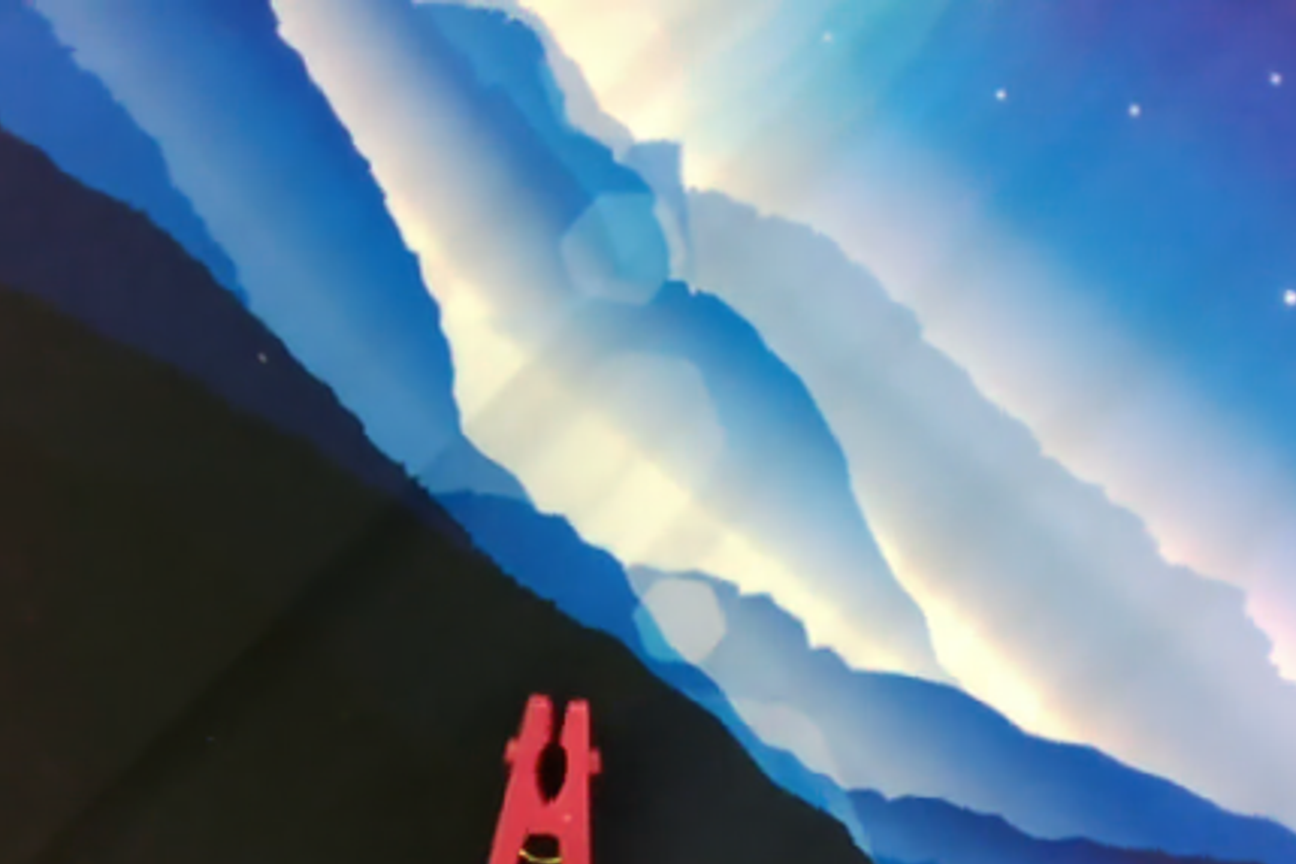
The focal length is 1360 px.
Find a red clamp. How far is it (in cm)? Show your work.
Pixel: (539, 814)
Endpoints: (499, 821), (589, 835)
Apparent size = sqrt((589 - 499)**2 + (835 - 821)**2) = 91 px
Physical size ~ 1.9 cm
Depth = focal length * physical size / apparent size = 1360 * 1.9 / 91 = 28.4 cm
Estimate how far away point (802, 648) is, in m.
0.29
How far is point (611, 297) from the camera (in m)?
0.30
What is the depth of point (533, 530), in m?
0.30
